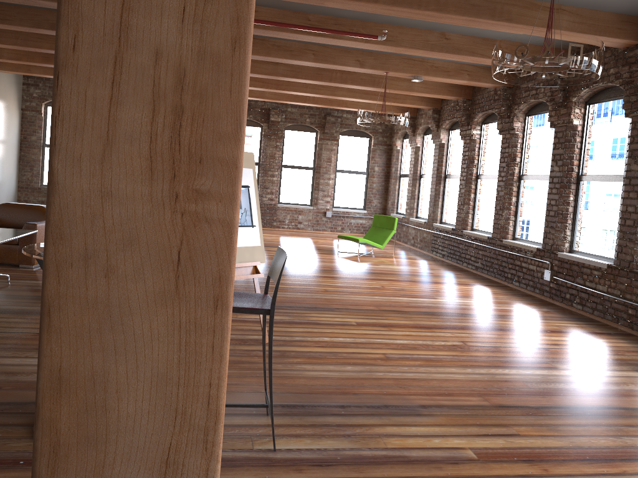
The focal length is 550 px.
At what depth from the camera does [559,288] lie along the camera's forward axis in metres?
7.31

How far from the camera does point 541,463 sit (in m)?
2.86

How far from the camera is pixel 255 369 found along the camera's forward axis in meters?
3.91

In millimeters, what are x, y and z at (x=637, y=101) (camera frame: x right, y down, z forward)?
(3530, -1239, 6114)

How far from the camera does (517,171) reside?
8.78 m

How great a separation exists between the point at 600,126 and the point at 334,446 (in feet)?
19.5

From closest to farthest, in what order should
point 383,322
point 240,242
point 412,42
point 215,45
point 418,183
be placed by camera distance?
point 215,45 < point 240,242 < point 383,322 < point 412,42 < point 418,183

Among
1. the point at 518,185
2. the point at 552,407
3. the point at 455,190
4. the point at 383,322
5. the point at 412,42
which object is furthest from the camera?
the point at 455,190

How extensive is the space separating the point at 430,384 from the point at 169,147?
11.3 feet

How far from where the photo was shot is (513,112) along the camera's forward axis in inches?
343

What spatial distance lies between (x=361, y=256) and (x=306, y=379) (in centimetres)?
691

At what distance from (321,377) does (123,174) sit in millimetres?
3253

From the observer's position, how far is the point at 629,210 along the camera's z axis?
618 centimetres

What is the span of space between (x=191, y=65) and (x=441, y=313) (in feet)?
18.9

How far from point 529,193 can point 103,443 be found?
27.7 feet

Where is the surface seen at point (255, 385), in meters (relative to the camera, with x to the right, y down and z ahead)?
(-0.42, 1.12, 3.60)

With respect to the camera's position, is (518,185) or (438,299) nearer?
(438,299)

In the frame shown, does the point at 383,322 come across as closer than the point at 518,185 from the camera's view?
Yes

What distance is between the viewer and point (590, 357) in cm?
492

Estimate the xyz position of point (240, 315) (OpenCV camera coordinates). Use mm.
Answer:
(-770, 994, 5390)

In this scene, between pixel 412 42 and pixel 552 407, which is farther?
pixel 412 42

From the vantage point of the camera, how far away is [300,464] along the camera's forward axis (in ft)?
8.69

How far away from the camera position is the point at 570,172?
24.2ft
